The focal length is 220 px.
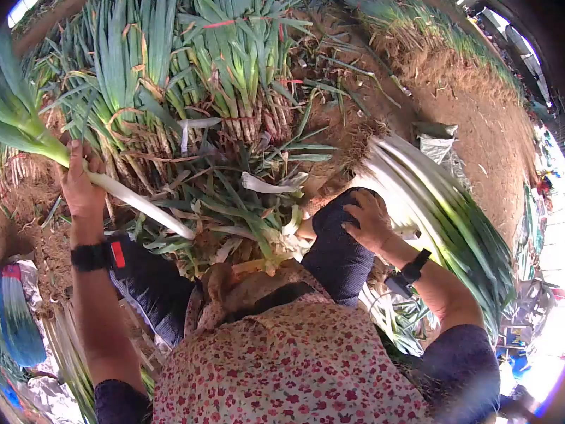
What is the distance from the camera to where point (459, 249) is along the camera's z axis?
485 millimetres

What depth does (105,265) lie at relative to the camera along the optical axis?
9.10 inches

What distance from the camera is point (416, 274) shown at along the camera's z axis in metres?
0.338

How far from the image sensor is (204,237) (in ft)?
2.202

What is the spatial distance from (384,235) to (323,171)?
0.579 m

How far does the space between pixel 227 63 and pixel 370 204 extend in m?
0.584

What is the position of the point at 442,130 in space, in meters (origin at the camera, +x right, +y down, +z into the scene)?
(0.957, -0.487, 0.960)

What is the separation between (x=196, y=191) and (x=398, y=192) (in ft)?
2.179

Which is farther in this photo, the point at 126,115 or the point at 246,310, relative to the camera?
the point at 126,115

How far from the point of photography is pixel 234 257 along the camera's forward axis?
68.7 cm

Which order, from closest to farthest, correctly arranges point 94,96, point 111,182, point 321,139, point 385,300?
point 111,182 < point 94,96 < point 385,300 < point 321,139

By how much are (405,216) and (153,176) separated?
91.7 centimetres

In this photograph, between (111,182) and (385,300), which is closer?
(111,182)

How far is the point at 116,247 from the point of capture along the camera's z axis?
23.4 centimetres

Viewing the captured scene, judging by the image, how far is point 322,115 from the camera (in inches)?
39.15

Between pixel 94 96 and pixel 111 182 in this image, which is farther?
pixel 94 96

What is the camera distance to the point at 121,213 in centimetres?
72.7

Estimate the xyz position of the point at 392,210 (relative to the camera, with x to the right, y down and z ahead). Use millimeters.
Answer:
(332, -7, 593)

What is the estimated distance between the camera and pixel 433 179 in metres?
0.559

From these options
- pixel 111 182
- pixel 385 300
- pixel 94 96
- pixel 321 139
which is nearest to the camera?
pixel 111 182

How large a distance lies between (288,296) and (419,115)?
150.6 centimetres

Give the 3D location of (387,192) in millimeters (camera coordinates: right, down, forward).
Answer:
(310, -60, 589)

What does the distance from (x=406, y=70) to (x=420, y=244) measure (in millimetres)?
1317
